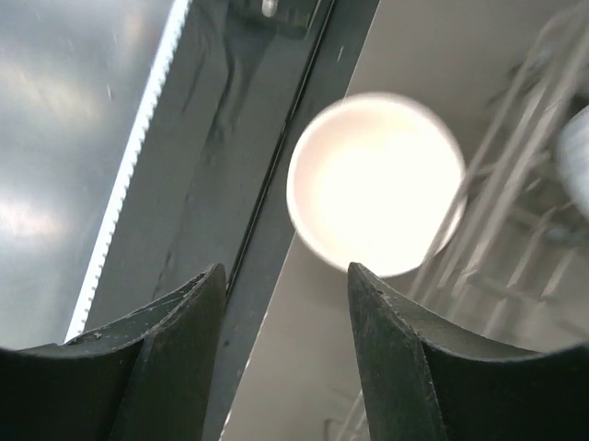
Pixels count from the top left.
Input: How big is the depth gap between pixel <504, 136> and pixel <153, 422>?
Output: Roughly 23.0 centimetres
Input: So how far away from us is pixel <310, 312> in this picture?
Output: Roughly 32.1 centimetres
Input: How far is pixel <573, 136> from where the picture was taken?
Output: Roughly 23.9 centimetres
